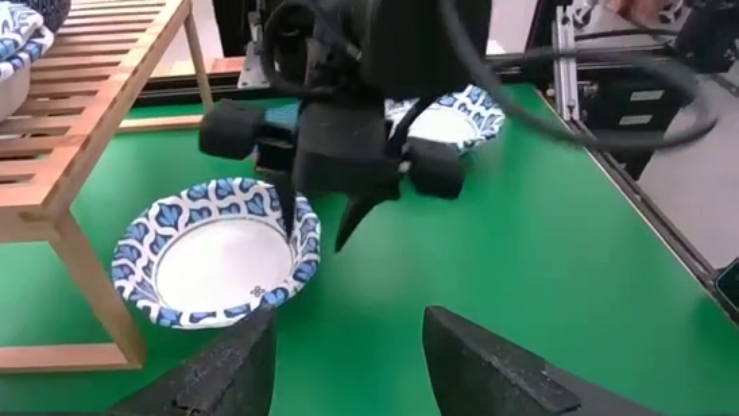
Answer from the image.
Operator: Tell me how much farther the gripper must advance to line up with the light blue bowl near (228, 208).
Robot: The gripper's remaining advance to be level with the light blue bowl near (228, 208) is 34.1 cm.
